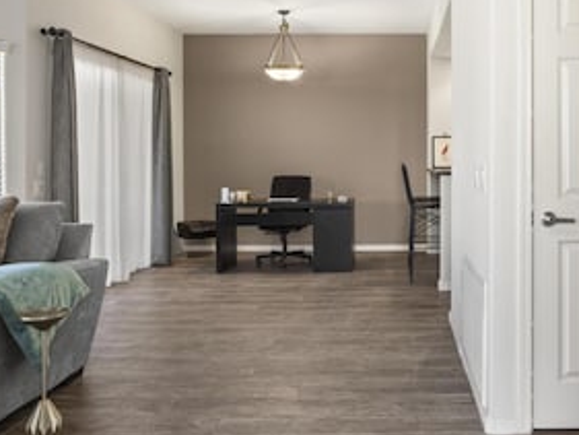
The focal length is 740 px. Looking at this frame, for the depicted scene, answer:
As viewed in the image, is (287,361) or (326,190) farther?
(326,190)

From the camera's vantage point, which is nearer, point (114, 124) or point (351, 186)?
point (114, 124)

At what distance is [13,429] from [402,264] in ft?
17.2

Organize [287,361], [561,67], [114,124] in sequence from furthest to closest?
[114,124] → [287,361] → [561,67]

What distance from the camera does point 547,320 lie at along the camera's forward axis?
3052mm

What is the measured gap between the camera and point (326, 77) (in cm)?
910

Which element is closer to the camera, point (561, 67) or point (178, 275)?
point (561, 67)

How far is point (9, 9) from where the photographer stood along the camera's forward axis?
18.4 ft

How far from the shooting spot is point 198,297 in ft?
21.2

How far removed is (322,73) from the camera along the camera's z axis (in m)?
9.10

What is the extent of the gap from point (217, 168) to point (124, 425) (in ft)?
20.3

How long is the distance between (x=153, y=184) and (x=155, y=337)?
3.46 m

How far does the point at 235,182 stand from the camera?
30.7 feet

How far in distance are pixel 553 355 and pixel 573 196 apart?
678 mm

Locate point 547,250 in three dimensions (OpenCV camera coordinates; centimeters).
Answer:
(109, 14, 303)

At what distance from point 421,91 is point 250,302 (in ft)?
13.2

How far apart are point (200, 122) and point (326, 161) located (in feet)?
5.37

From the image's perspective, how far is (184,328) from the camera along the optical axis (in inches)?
209

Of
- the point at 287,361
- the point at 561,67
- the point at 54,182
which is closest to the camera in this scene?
the point at 561,67

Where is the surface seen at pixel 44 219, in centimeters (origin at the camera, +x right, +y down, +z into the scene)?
(-120, 0, 395)

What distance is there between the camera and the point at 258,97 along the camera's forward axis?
30.3ft

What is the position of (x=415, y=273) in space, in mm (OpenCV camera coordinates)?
(1281, 560, 7449)

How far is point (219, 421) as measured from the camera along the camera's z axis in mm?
3423
